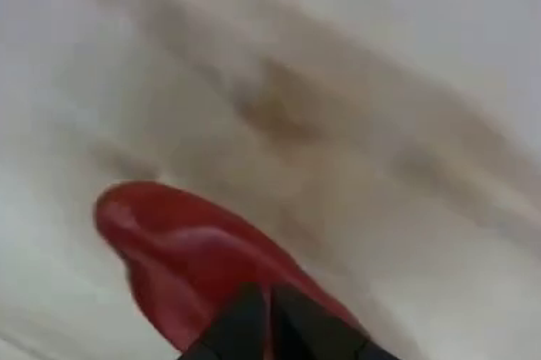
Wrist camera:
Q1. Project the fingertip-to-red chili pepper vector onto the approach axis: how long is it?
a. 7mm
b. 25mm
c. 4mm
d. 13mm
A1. b

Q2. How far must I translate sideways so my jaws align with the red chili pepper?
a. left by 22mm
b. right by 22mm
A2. a

